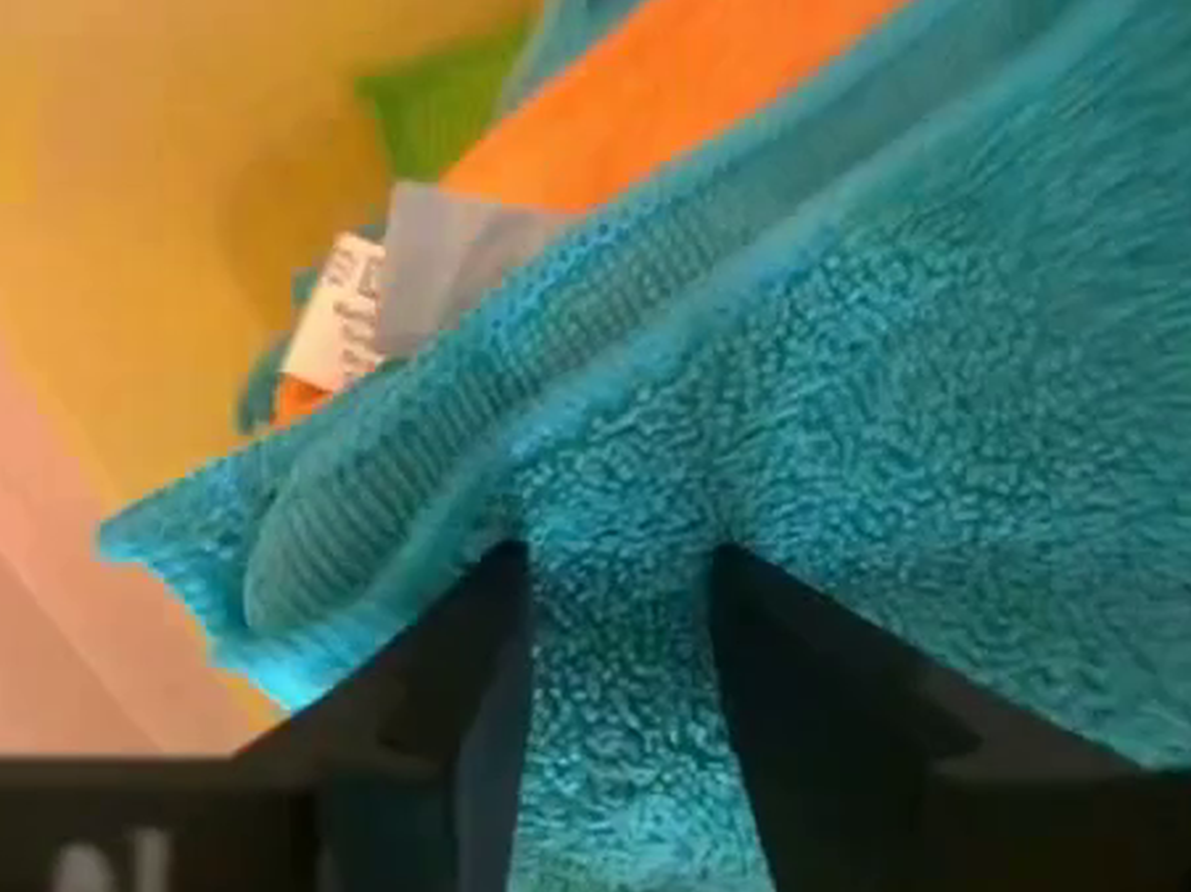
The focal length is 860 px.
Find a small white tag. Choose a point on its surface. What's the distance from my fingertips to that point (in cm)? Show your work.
Where the fingertips would meet: at (628, 615), depth ≈ 10.9 cm
Small white tag: at (328, 357), depth ≈ 11.4 cm
Forward = object depth - fingertip depth = 11.4 - 10.9 = 0.5 cm
Right of the fingertips ≈ -3.9 cm
Down from the fingertips ≈ -3.3 cm
Distance = √(forward² + right² + down²) = √(0.5² + (-3.9)² + (-3.3)²) = 5.1 cm
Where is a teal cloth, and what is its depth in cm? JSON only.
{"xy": [952, 349], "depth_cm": 10.7}
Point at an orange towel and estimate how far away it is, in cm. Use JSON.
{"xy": [711, 54], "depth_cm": 11.1}
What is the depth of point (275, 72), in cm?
16.3
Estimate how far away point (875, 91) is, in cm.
10.6
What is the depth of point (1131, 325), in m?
0.11
